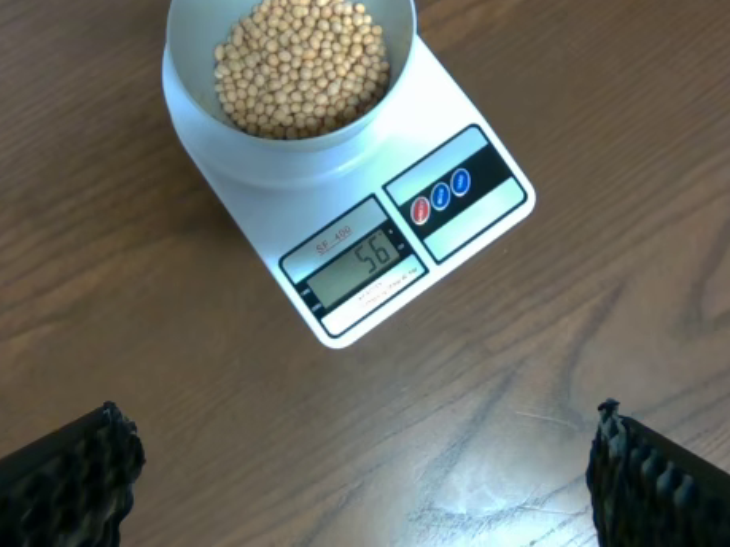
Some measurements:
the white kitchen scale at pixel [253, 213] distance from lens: 11.5 in
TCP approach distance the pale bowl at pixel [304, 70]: 8.8 in
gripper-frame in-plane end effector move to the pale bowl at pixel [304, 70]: left by 1.3 in / up by 1.7 in
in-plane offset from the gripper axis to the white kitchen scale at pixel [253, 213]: left by 2.5 in / down by 1.3 in
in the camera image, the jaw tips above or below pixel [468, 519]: above
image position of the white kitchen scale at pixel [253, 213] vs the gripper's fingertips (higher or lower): higher
